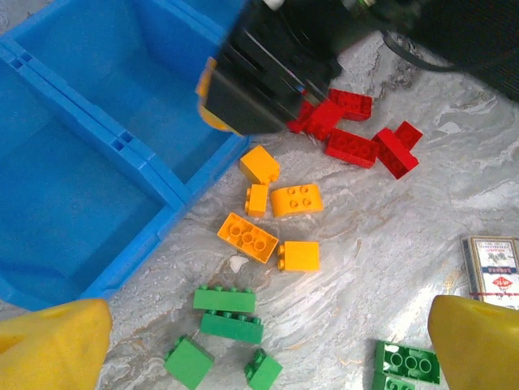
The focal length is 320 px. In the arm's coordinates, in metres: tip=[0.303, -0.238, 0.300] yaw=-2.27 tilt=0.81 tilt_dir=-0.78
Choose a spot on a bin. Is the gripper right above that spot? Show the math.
Bin: pixel (97, 138)
Spot straight below the gripper: (247, 316)
Offset right in the picture ≈ -0.143 m
Offset up in the picture ≈ 0.153 m
Picture right, in the arm's axes = (cos(yaw), sin(yaw)) = (cos(-2.27), sin(-2.27)) = (-0.644, -0.765)
Picture up, in the arm's axes = (-sin(yaw), cos(yaw)) = (0.765, -0.644)
Move = offset right * picture right + offset up * picture up = -0.143 * (-0.644, -0.765) + 0.153 * (0.765, -0.644) = (0.209, 0.011) m
Goal = tip + move = (0.303, -0.238) + (0.209, 0.011) = (0.512, -0.227) m
Length of the move = sqrt(0.209^2 + 0.011^2) = 0.209 m
Lined up (within 0.02 m)? 0.209 >= 0.02, so no
